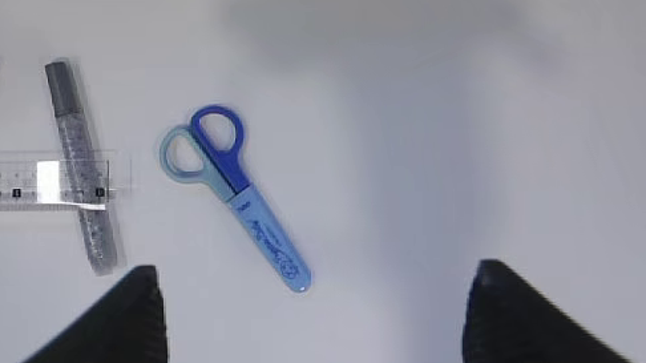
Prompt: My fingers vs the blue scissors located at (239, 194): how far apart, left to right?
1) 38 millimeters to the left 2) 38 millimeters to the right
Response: 1) 38 millimeters to the left

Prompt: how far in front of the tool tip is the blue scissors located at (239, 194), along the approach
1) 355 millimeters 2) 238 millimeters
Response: 2) 238 millimeters

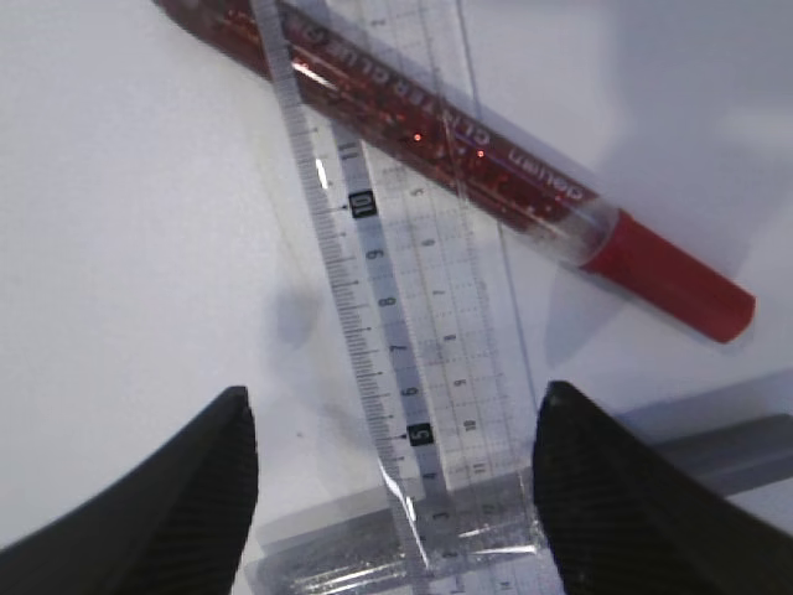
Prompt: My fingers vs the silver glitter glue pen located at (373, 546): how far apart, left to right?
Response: 5 millimeters to the left

